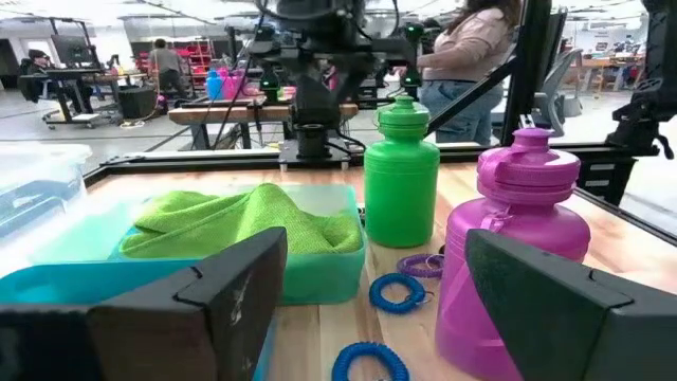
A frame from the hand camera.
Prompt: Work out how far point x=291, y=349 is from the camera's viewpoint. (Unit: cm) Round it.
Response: Somewhere near 28 centimetres.

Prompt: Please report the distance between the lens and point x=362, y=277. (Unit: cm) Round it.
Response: Depth: 37 centimetres.

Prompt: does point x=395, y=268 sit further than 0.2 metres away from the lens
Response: Yep

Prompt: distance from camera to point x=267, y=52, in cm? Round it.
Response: It's 47 centimetres away.

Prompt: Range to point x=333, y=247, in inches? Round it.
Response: Around 13 inches.

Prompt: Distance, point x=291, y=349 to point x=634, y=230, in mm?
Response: Best guess: 504 millimetres.

